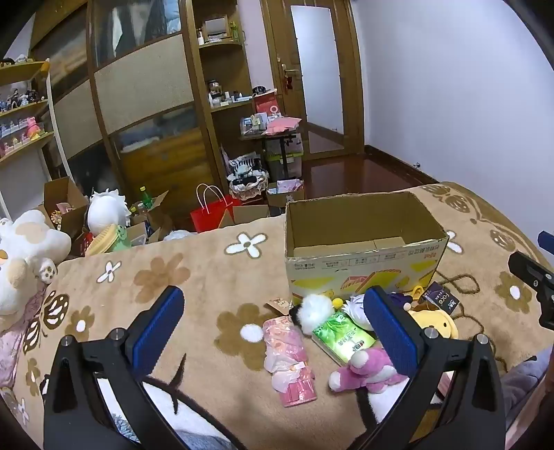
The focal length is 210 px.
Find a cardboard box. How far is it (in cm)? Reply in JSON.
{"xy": [245, 214], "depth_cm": 95.6}
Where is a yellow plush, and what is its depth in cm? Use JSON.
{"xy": [437, 319], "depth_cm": 20.6}
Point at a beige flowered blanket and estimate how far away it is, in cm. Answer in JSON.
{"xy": [229, 271], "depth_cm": 41.1}
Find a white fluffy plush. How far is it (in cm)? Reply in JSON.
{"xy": [316, 308], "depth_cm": 27.3}
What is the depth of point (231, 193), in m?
1.343
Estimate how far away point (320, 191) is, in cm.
157.3
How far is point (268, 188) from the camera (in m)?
1.397
